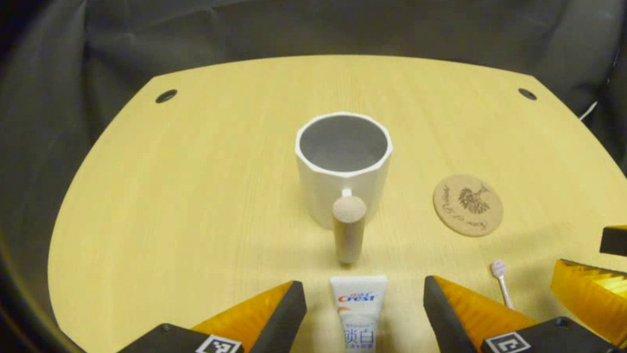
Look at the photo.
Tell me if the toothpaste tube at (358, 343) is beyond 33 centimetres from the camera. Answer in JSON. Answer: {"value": false}
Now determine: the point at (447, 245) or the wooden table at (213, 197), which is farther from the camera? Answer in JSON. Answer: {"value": "wooden table at (213, 197)"}
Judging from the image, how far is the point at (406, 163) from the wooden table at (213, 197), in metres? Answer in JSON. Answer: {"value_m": 0.255}
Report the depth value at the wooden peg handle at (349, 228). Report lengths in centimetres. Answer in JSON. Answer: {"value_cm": 16.8}
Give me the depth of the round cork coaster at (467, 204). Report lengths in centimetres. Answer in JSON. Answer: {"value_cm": 26.7}
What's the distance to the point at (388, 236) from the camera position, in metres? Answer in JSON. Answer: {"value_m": 0.256}
